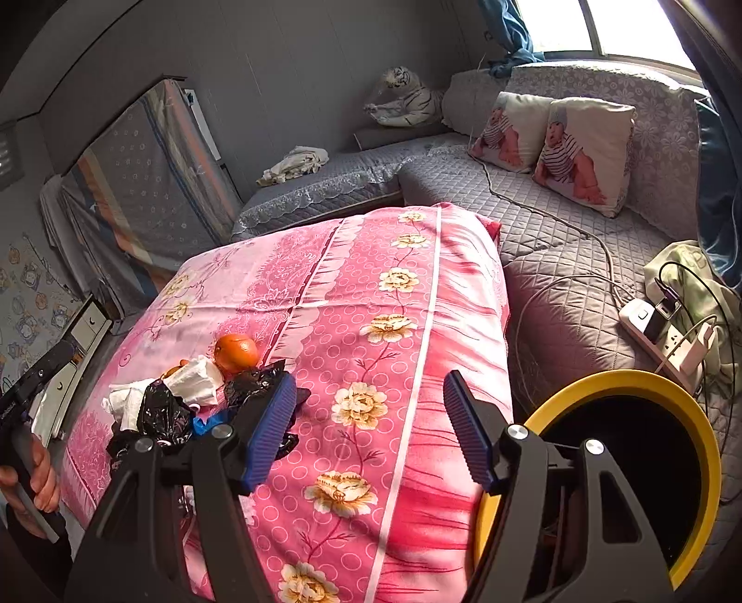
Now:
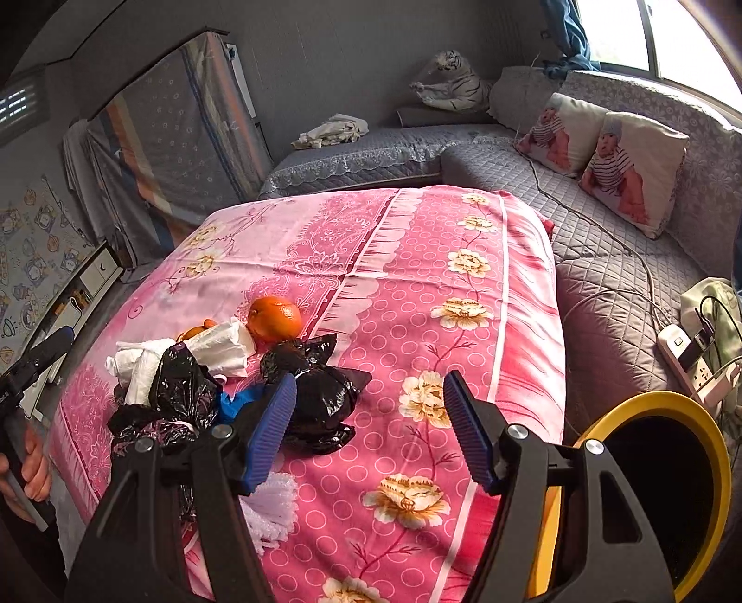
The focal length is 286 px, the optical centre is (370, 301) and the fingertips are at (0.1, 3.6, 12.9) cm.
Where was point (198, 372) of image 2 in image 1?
[173, 402]
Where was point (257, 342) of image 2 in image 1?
[224, 374]
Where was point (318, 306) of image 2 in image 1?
[271, 337]
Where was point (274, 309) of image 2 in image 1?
[233, 345]
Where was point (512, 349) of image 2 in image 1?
[436, 353]
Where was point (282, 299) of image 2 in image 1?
[241, 335]
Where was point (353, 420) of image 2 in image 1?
[298, 429]
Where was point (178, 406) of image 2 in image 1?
[159, 428]
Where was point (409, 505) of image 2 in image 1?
[340, 496]
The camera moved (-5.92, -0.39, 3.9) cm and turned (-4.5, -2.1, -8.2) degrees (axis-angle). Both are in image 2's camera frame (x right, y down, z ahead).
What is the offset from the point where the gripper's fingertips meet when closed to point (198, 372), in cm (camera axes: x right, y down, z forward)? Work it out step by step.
In image 1: (173, 402)
Lens distortion: too large to triangulate
Depth by eye: about 19.8 cm
Right of the camera: about -14.1 cm
Down from the camera: about 5.8 cm
Offset = (right, down, depth) - fingertips = (-14.1, 5.8, 19.8) - (0.1, 3.6, 12.9) = (-14.2, 2.2, 6.9) cm
Between the fingers? no
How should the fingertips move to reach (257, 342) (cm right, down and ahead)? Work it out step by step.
In image 1: (224, 374)
Lens distortion: too large to triangulate
Depth by eye: about 30.2 cm
Right of the camera: about -12.8 cm
Down from the camera: about 4.6 cm
Offset = (right, down, depth) - fingertips = (-12.8, 4.6, 30.2) - (0.1, 3.6, 12.9) = (-12.9, 1.0, 17.3) cm
Between the fingers? no
